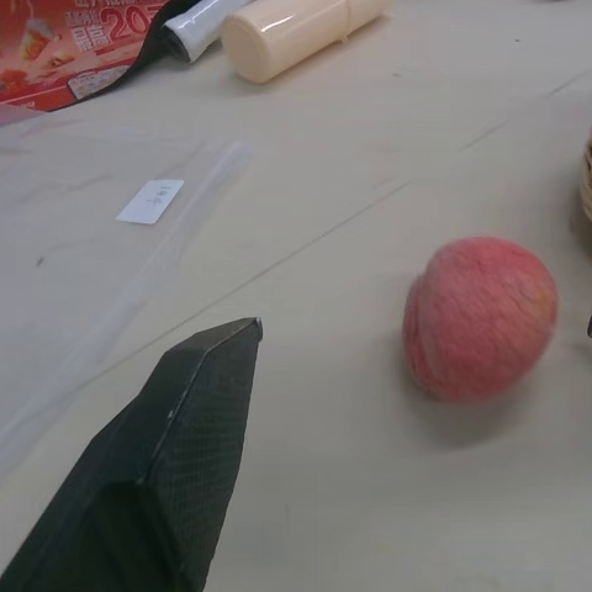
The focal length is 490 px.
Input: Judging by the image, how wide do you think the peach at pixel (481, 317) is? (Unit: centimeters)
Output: Just about 5.3 cm.
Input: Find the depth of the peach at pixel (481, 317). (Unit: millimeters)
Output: 172 mm.
